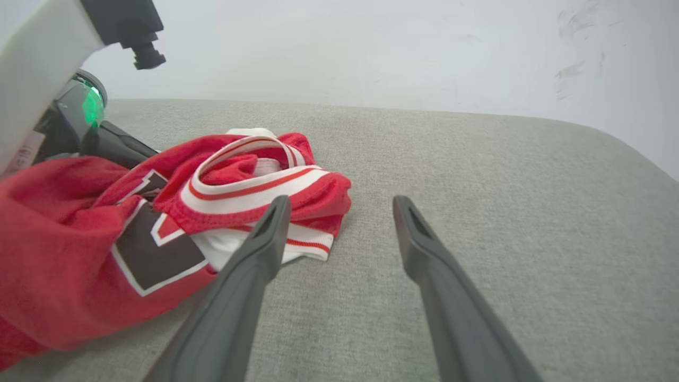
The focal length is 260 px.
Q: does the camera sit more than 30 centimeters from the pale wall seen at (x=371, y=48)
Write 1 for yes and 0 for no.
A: 1
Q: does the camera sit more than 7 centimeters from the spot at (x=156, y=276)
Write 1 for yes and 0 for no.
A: 1
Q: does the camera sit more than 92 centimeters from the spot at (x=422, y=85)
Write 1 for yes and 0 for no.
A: 0
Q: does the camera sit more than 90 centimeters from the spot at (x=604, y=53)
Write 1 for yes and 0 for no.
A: 0
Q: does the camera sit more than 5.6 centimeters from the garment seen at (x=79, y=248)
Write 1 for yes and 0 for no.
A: 1
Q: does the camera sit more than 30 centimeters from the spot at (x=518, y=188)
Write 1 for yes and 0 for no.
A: 0
